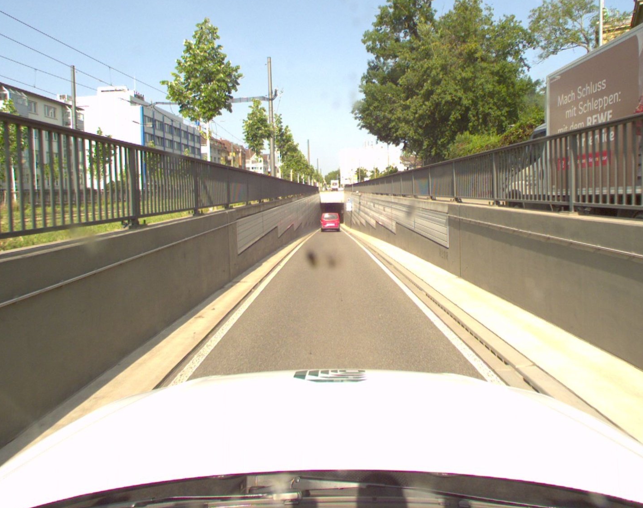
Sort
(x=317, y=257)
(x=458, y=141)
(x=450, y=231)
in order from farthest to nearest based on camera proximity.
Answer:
(x=458, y=141), (x=317, y=257), (x=450, y=231)

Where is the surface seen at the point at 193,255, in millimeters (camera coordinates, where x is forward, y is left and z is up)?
(6936, 2003, 4)

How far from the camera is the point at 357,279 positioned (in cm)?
971

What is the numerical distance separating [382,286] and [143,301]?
4.89m

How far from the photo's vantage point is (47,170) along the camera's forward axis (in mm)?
3616

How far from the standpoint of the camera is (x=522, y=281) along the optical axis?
20.6 feet

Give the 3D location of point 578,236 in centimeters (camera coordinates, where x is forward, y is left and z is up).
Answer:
(478, -281, 20)

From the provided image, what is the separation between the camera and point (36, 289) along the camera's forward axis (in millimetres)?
3225

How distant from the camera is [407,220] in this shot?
1524 cm

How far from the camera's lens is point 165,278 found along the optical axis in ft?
18.8

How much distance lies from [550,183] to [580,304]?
1.72m

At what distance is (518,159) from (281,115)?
28.5m

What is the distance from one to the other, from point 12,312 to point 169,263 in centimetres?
286

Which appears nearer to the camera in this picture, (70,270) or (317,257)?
(70,270)

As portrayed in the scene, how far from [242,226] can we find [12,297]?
7844mm

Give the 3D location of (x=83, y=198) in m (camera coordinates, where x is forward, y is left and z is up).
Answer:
(4.20, 2.30, 0.54)

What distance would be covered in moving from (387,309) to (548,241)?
2469 mm

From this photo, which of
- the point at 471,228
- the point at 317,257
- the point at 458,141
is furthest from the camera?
the point at 458,141

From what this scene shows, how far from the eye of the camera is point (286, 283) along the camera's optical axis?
9.26 metres

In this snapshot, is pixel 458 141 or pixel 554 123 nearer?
pixel 554 123

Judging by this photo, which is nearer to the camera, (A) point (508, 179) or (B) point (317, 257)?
(A) point (508, 179)

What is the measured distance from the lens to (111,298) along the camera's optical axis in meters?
4.32

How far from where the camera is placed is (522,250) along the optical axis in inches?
244
